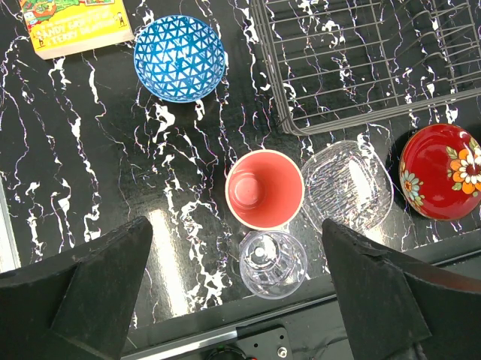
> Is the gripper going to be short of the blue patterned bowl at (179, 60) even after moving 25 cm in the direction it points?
yes
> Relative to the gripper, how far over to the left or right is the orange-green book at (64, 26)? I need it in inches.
left by 10 in
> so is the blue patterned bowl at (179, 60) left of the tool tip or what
yes
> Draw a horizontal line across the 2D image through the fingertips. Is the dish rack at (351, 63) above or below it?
above
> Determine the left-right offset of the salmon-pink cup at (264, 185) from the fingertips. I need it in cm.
right by 4 cm
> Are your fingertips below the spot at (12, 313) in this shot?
no
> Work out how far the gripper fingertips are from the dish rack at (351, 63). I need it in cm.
43 cm
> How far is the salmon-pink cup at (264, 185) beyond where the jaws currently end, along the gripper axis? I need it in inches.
8 in
